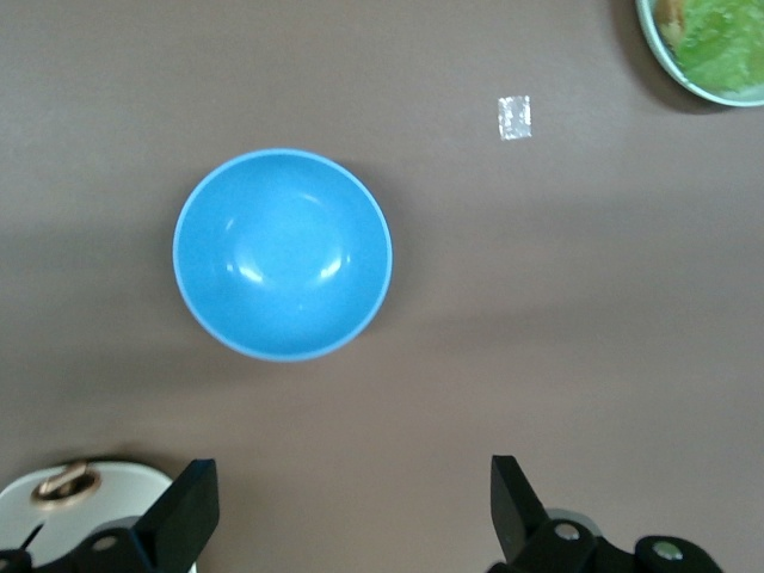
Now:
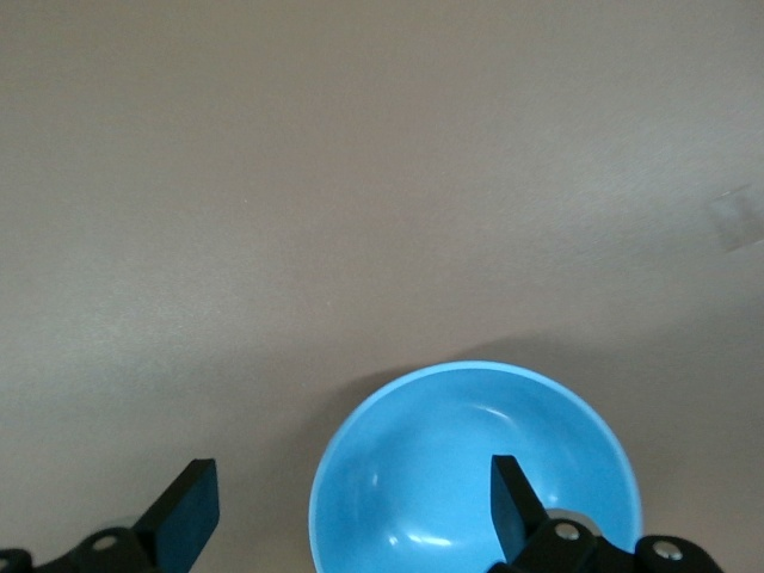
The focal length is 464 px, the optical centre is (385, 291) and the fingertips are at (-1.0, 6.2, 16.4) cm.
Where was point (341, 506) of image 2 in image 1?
[198, 231]
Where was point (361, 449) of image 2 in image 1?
[221, 195]
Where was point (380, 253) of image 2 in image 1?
[260, 71]
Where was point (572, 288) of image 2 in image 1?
[394, 135]
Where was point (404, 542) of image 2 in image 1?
[236, 271]
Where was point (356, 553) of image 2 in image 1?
[203, 265]
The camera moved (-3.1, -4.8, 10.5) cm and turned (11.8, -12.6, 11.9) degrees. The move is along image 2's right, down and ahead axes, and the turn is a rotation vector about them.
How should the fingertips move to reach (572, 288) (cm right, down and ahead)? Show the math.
In image 1: (394, 135)
Lens distortion: small
With the camera's turn undone = (394, 135) rotated by (-11.8, 12.6, -11.9) degrees = (473, 224)
Shift in x = 473 − 572 = -99 px
Pixels from centre = 473 − 385 = 88 px
Depth = (focal length × move right − pixels from centre × move ahead) / shift = (464 × (-3.1) − 88 × 10.5) / (-99) = (-1438.4 − 924) / (-99) = -2362.4 / (-99) = 23.9 cm
Right of the camera = (x − centre x) × depth / focal length = (572 − 385) × 23.9 / 464 = 9.6 cm
Down from the camera = (y − centre y) × depth / focal length = (288 − 291) × 23.9 / 464 = -0.2 cm
Offset = (right, down, depth) − fingertips = (9.6, -0.2, 23.9) − (-1.0, 6.2, 16.4) = (10.6, -6.4, 7.5) cm
If I closed now, would that point be between the fingertips? no
